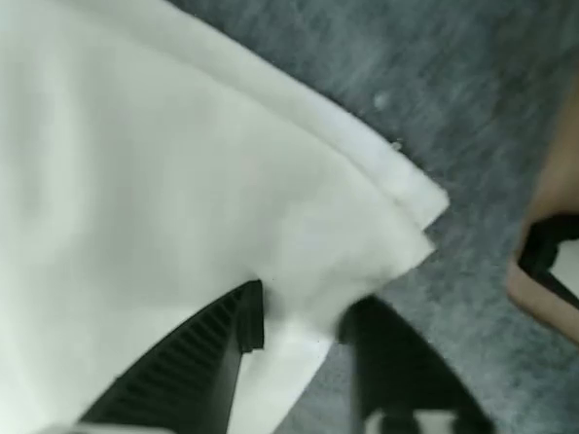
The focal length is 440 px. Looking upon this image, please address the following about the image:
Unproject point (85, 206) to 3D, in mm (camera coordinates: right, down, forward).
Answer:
(-53, -3, 114)

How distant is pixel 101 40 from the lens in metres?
0.097

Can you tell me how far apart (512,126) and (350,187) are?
4.1 centimetres

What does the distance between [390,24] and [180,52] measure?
0.047 m

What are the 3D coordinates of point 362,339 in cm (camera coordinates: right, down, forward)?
(1.7, 2.8, 10.2)

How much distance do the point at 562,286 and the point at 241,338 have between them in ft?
0.295

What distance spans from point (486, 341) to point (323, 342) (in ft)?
0.168

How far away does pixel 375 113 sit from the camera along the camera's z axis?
0.344 feet

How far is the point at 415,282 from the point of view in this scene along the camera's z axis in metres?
0.125

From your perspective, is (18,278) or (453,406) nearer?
(453,406)

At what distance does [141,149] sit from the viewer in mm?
108

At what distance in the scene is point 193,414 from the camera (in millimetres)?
83

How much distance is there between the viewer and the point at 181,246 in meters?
0.115

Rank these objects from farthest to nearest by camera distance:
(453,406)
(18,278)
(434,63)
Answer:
(18,278) > (434,63) > (453,406)

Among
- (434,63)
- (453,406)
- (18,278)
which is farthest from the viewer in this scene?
(18,278)

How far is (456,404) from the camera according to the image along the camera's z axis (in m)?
0.080

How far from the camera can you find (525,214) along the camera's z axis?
0.383ft

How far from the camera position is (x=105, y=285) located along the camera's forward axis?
4.89 inches

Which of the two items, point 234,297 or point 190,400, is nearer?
point 190,400

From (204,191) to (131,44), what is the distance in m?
0.037

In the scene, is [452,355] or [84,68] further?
[452,355]

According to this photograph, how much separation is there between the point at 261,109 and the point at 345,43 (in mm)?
24

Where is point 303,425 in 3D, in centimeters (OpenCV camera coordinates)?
(0.5, 7.1, 14.9)
